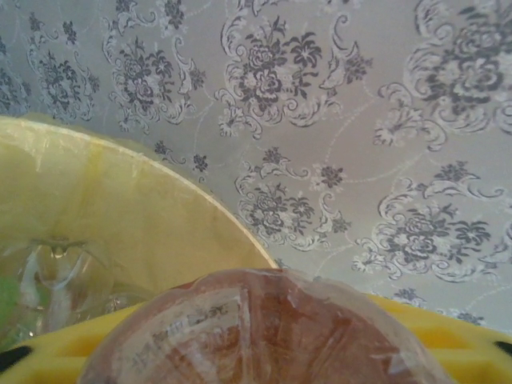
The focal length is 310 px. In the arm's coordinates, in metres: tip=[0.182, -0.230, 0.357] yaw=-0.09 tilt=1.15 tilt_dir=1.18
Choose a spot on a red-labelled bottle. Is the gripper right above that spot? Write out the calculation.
Red-labelled bottle: pixel (256, 328)
Where the gripper would land: (260, 310)
Error right in the image ≈ -0.014 m
Error up in the image ≈ -0.010 m
Image right, in the arm's axes = (cos(yaw), sin(yaw)) = (cos(-0.09), sin(-0.09)) = (0.996, -0.090)
Image up, in the arm's axes = (-sin(yaw), cos(yaw)) = (0.090, 0.996)
Move = error right × image right + error up × image up = -0.014 × (0.996, -0.090) + (-0.010) × (0.090, 0.996) = (-0.015, -0.009) m
Goal = tip + move = (0.182, -0.230) + (-0.015, -0.009) = (0.167, -0.239) m
Length of the move = √((-0.015)² + (-0.009)²) = 0.017 m
Lined up (within 0.02 m)? 0.017 < 0.02, so yes
